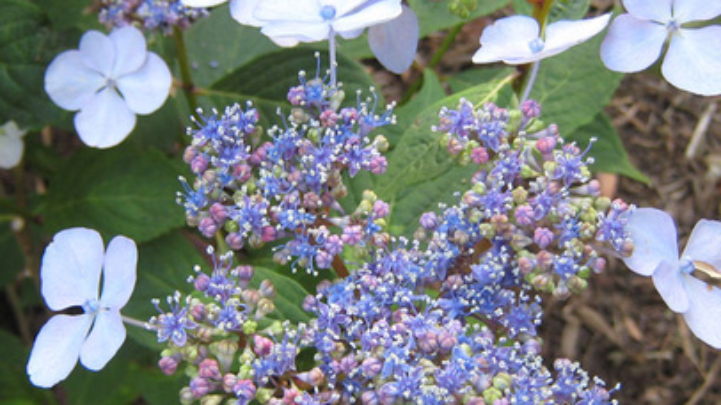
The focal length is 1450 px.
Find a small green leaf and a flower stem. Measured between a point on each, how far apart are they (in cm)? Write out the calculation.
Small green leaf: at (116, 194), depth ≈ 41.6 cm
Flower stem: at (185, 70), depth ≈ 41.7 cm
Gap across the image ≈ 4.1 cm
Depth gap = 41.7 - 41.6 = 0.1 cm
Total distance = √(gap across the image² + depth gap²) = √(4.1² + 0.1²) = 4.1 cm
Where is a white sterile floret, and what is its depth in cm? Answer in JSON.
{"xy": [86, 293], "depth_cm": 33.5}
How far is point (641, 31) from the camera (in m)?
0.35
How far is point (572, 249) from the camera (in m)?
0.33
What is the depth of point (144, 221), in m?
0.41
